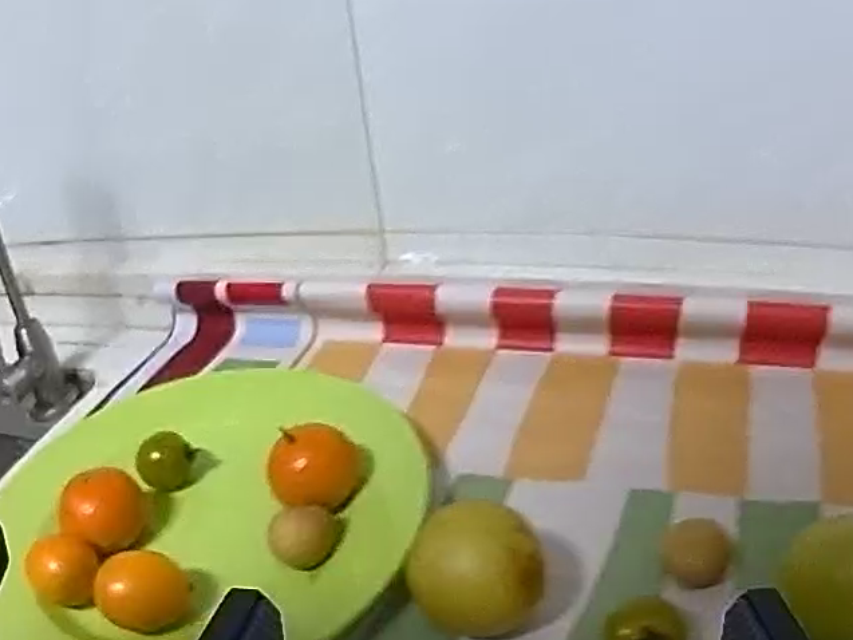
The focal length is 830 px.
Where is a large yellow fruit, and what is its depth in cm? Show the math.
Location: (474, 565)
Edge pixels: (403, 569), (545, 569)
Span in pixels = 545 − 403 = 142 px
Real span ≈ 5.0 cm
Distance from the camera = focal length × real span / span in pixels = 830 × 5.0 / 142 = 29.2 cm
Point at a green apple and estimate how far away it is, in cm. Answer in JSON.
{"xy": [846, 583], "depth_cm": 25.5}
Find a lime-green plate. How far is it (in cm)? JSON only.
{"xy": [384, 529], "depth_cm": 32.8}
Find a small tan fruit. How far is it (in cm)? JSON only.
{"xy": [304, 536], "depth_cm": 31.9}
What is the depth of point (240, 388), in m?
0.428
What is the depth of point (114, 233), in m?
0.530
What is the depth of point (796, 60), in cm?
36.8
